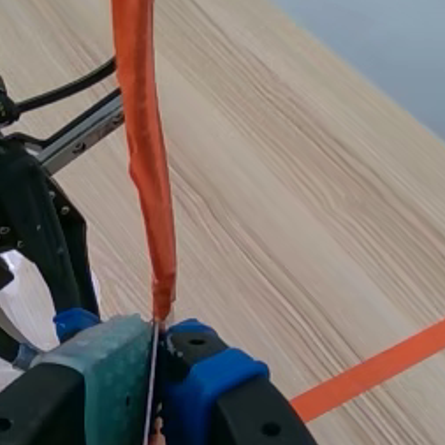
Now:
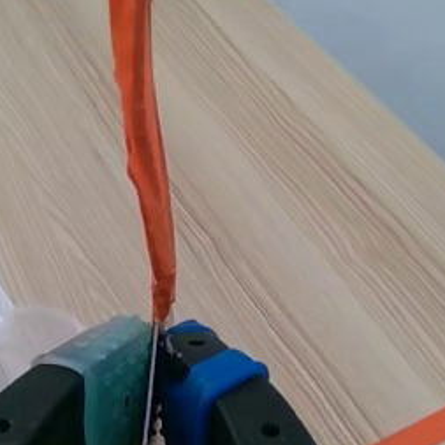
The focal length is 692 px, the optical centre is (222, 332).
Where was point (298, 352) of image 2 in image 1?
[285, 292]
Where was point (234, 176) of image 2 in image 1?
[222, 142]
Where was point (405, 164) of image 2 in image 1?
[380, 123]
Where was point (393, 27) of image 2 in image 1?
[371, 8]
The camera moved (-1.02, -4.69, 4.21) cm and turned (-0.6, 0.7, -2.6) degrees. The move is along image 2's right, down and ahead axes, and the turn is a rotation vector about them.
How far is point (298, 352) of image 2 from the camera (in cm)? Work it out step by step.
Same point in image 1: (285, 292)
Lens distortion: small
Corrected for the turn = (285, 292) rotated by (0.6, -0.7, 2.6) degrees = (278, 287)
Parallax in y = 287 − 352 = -65 px
Pixels from centre = 287 − 332 = -45 px
Depth = (focal length × move down − pixels from centre × move ahead) ÷ parallax = (692 × (-4.69) − (-45) × 4.21) ÷ (-65) = (-3245.48 − (-189.45)) ÷ (-65) = -3056.03 ÷ (-65) = 47.0 cm
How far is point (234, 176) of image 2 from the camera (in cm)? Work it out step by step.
Same point in image 1: (222, 142)
Lens distortion: small
Corrected for the turn = (222, 142) rotated by (0.6, -0.7, 2.6) degrees = (222, 134)
Parallax in y = 134 − 176 = -42 px
Pixels from centre = 134 − 332 = -198 px
Depth = (focal length × move down − pixels from centre × move ahead) ÷ parallax = (692 × (-4.69) − (-198) × 4.21) ÷ (-42) = (-3245.48 − (-833.58)) ÷ (-42) = -2411.9 ÷ (-42) = 57.4 cm
